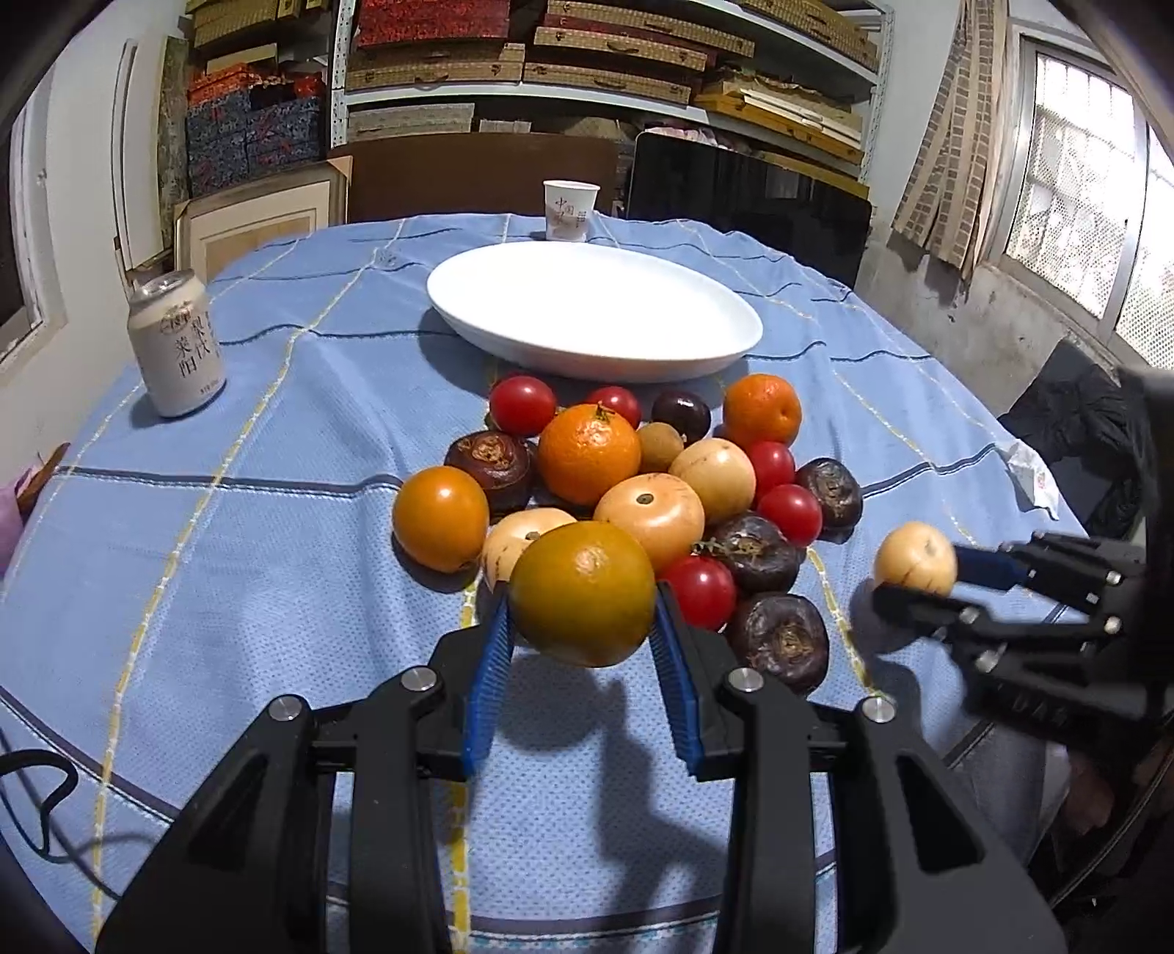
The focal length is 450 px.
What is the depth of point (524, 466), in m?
0.195
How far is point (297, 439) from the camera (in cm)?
21.4
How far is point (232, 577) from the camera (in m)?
0.147
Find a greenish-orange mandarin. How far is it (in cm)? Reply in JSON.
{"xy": [581, 591], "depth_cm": 9.4}
